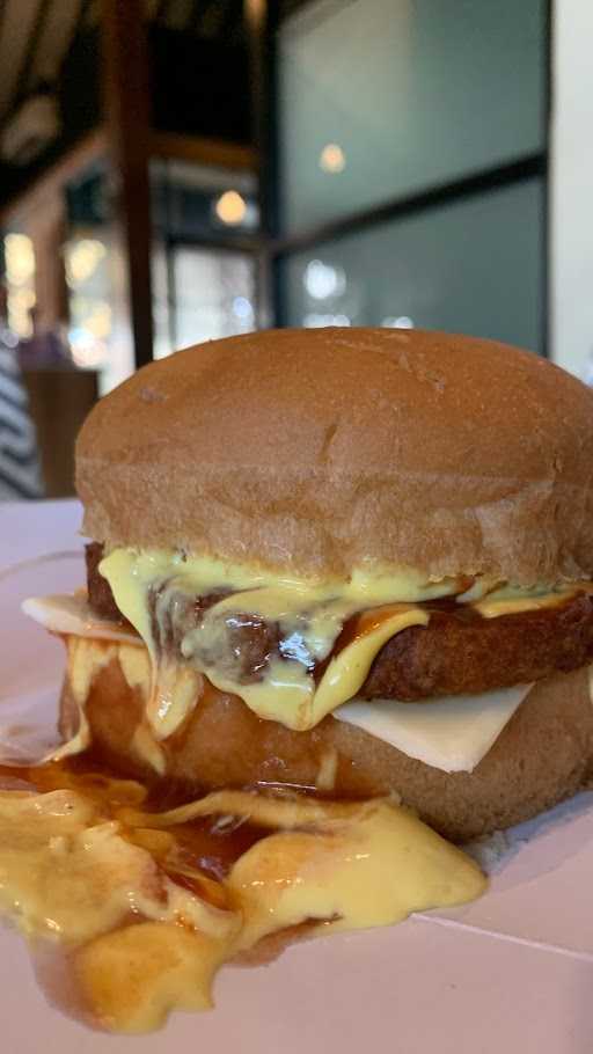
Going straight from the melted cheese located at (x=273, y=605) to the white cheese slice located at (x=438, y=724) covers 4.0 centimeters.
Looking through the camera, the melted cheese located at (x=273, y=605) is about 26.3 centimeters away.
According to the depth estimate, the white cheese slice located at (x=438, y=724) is 26.4 centimeters from the camera.
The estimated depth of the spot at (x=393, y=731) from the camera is 26.3 centimeters.
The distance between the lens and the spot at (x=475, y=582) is 26.5 centimeters.
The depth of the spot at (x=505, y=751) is 26.7 centimeters.
